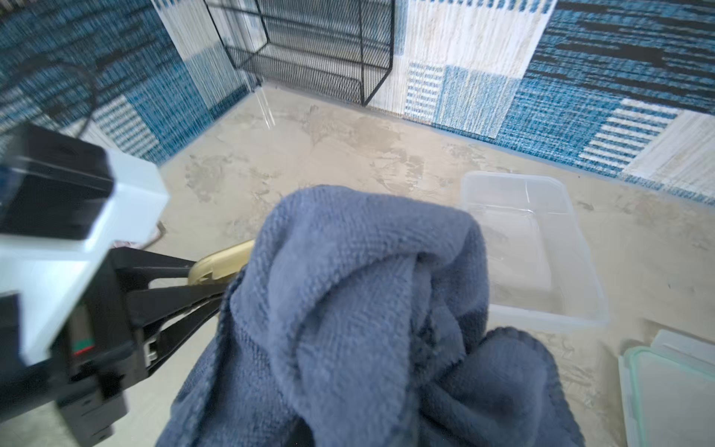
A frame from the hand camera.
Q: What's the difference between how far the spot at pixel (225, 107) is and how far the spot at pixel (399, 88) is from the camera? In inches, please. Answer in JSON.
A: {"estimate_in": 5.7}
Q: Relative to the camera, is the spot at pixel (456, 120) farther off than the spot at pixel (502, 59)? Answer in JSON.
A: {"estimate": true}
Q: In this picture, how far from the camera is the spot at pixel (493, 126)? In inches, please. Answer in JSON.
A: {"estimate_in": 19.7}
